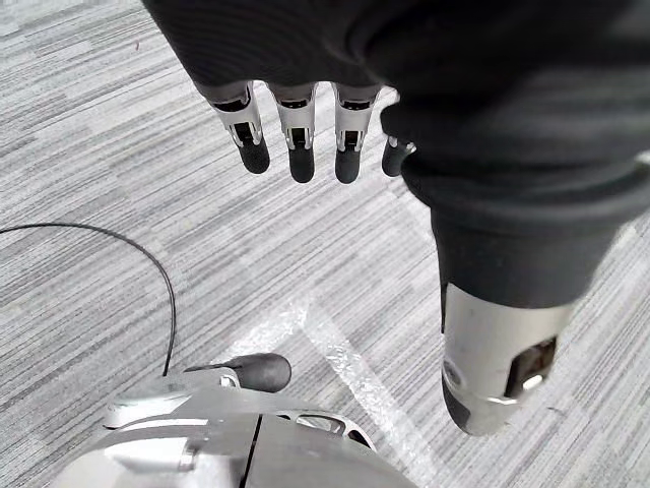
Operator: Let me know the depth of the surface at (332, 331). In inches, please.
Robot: About 21.9 in.
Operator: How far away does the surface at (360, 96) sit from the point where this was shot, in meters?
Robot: The camera is 0.132 m from the surface at (360, 96).
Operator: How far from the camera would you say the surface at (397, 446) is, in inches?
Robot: The camera is 20.6 in from the surface at (397, 446).
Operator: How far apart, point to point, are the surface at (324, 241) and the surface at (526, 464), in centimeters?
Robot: ~54.4 cm
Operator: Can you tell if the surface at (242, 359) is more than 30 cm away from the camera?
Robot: yes
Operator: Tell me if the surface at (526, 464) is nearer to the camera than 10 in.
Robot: no
